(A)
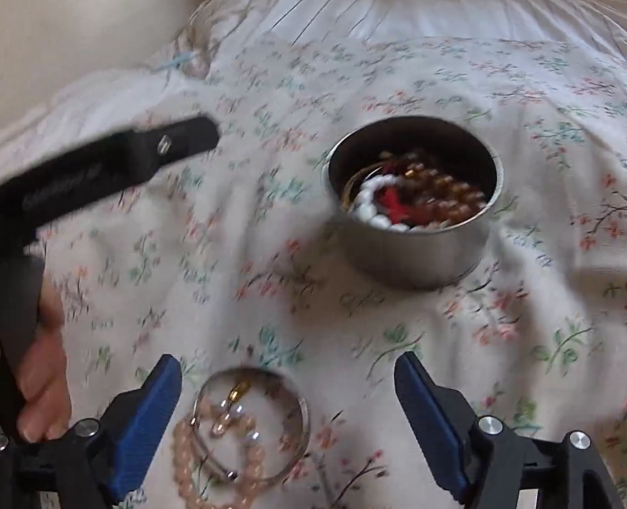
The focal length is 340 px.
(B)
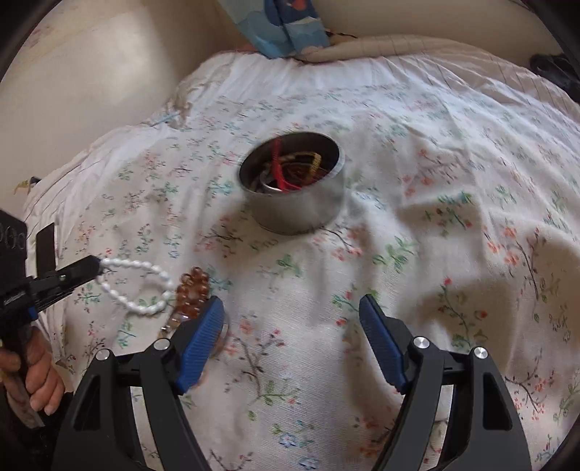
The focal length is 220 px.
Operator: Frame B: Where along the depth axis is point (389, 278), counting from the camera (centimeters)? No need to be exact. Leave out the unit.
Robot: 13
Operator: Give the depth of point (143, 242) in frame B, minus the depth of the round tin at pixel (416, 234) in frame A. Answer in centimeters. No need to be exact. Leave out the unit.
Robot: 12
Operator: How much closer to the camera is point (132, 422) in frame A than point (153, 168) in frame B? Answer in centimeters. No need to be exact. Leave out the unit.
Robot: 29
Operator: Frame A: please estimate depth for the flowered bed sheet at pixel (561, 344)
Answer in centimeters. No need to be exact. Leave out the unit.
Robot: 12
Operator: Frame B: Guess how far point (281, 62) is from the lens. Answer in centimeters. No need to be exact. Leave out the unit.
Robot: 61
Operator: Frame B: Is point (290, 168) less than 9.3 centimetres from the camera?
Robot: no
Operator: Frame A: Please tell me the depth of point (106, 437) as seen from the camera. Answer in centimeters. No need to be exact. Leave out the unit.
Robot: 6
